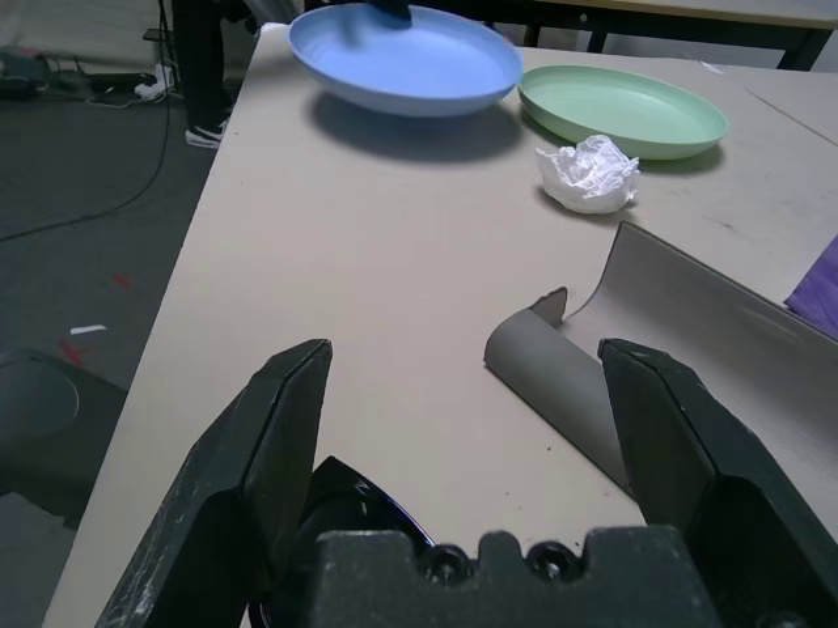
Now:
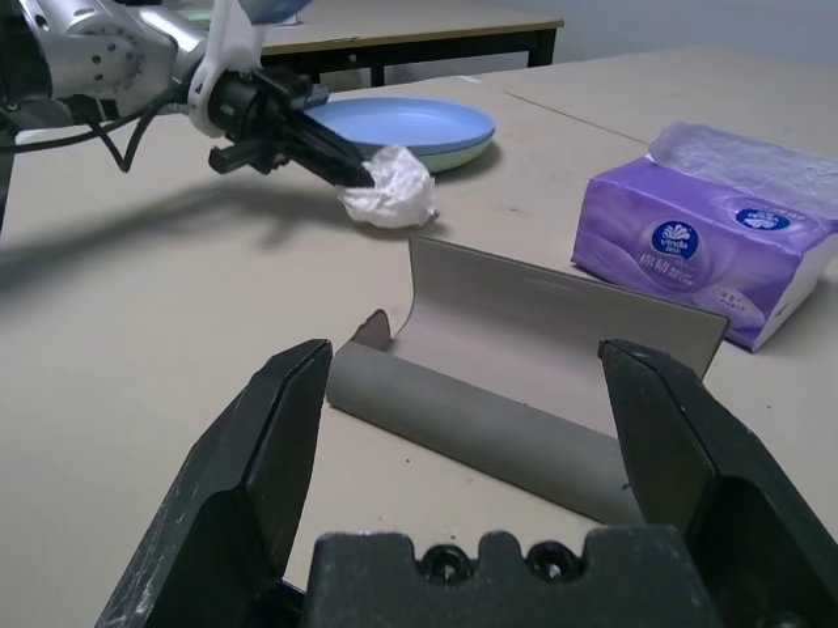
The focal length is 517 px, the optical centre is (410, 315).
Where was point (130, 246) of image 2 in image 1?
[333, 152]
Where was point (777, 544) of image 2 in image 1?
on the gripper
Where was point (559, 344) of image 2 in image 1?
[750, 390]
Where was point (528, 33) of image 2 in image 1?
[795, 29]
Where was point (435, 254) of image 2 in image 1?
[640, 246]
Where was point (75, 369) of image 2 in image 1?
[264, 251]
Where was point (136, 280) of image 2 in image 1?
[332, 185]
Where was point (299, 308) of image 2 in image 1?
[475, 258]
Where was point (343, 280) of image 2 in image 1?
[525, 245]
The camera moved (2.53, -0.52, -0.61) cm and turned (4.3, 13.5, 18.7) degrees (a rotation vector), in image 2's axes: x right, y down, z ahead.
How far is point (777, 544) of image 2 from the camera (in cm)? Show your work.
Match in image 1: it moves with the camera, so can't triangulate
Depth ≈ 6.8 cm
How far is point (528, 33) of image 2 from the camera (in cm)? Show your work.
Match in image 1: (795, 29)
Lens distortion: small
Corrected for the turn = (795, 29) rotated by (-4.3, -13.5, -18.7) degrees = (537, 31)
Disparity in x = 537 − 528 = 9 px, too small to triangulate
Depth ≈ 137.9 cm
